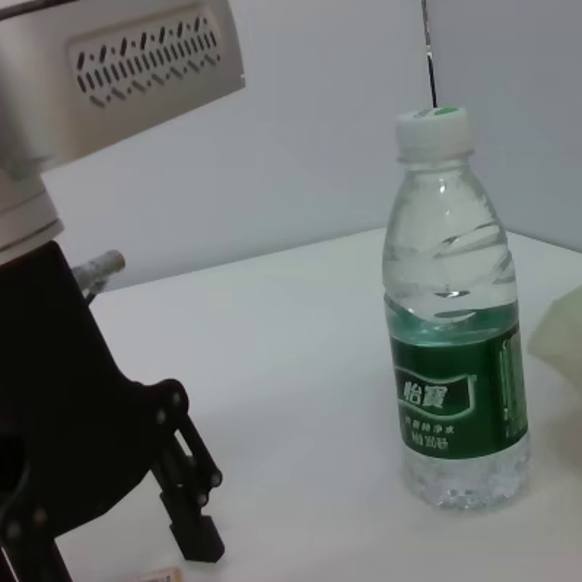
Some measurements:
> depth of the bottle seen at 457,326
(Unit: cm)
37.8
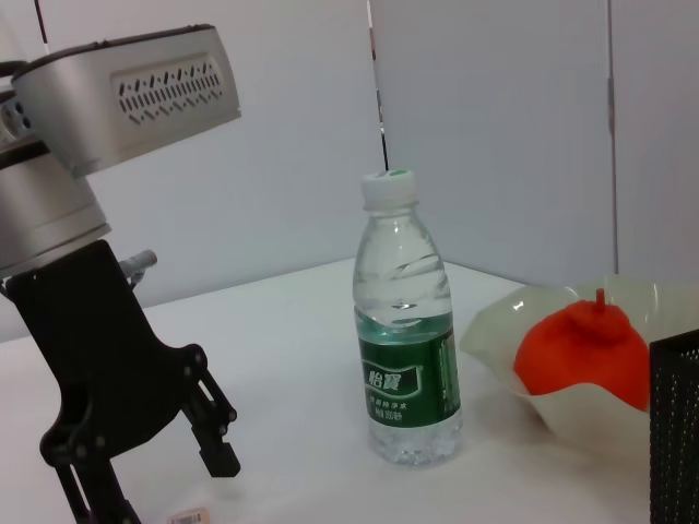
> depth of the bottle seen at 406,340
(Unit: cm)
38.8
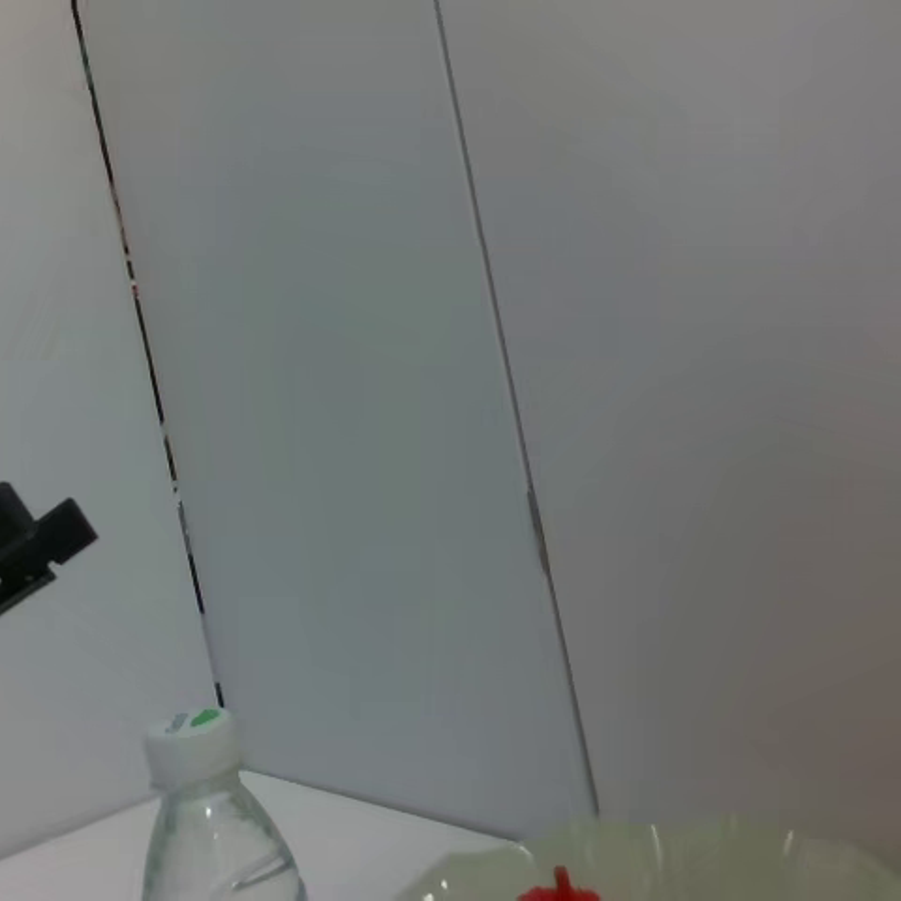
> depth of the bottle cap seen at 192,738
(Unit: cm)
38.6
